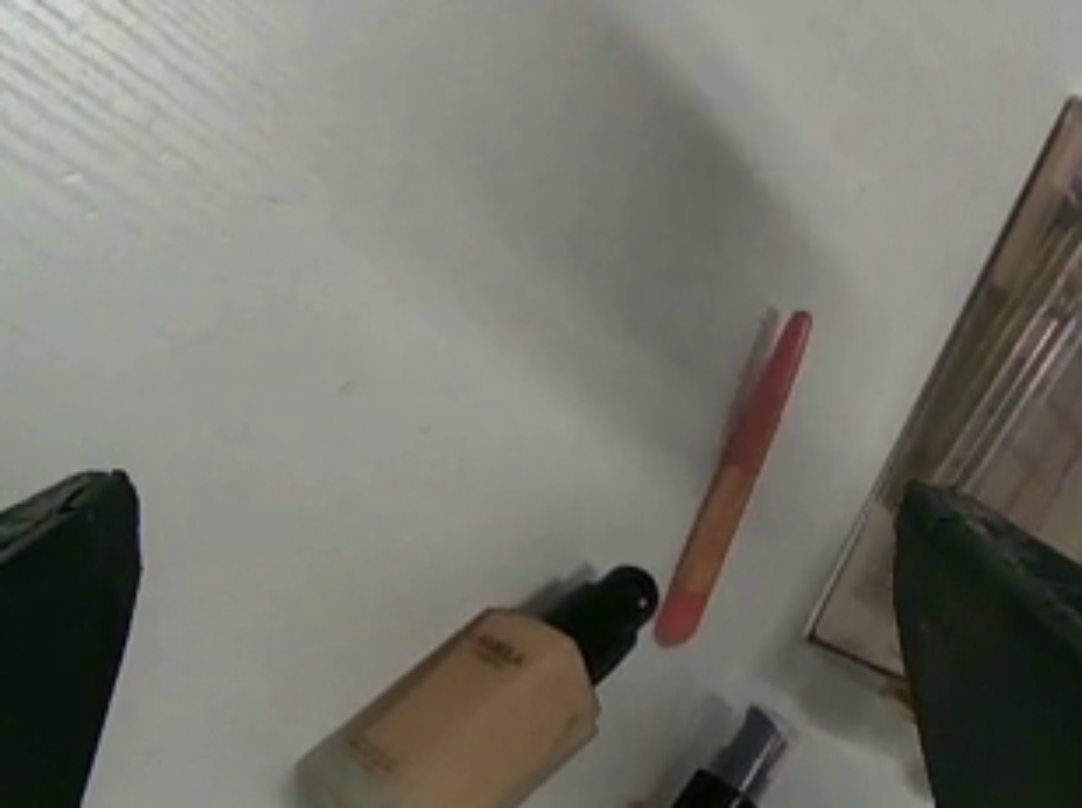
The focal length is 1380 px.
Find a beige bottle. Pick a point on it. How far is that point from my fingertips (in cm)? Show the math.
Where the fingertips would meet: pixel (508, 507), depth ≈ 14.9 cm
Beige bottle: pixel (449, 750), depth ≈ 32.7 cm
Ahead = object depth - fingertip depth = 32.7 - 14.9 = 17.8 cm
Right of the fingertips ≈ -2.0 cm
Down from the fingertips ≈ 7.8 cm
Straight-line distance = √(ahead² + right² + down²) = √(17.8² + (-2.0)² + 7.8²) = 19.5 cm
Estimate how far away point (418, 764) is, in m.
0.323
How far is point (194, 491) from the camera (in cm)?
30.2
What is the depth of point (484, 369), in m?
0.348
